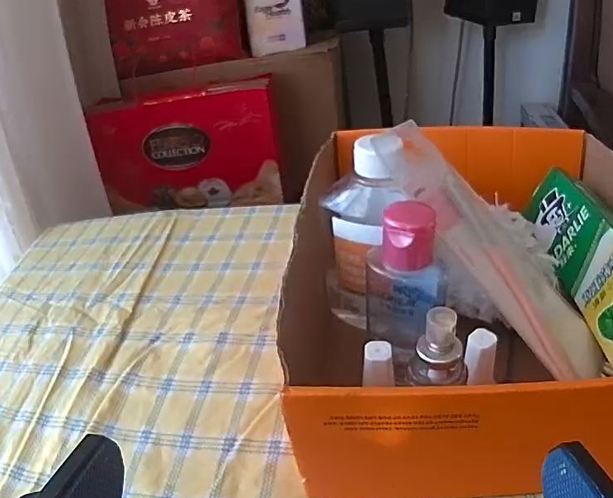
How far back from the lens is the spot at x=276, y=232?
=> approximately 19.6 inches
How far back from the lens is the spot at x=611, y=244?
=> approximately 11.8 inches
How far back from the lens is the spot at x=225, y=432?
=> approximately 12.0 inches
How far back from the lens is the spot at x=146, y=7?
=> approximately 29.7 inches
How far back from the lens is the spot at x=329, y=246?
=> approximately 15.6 inches
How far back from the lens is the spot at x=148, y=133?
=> approximately 31.1 inches
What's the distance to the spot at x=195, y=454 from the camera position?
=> approximately 11.4 inches
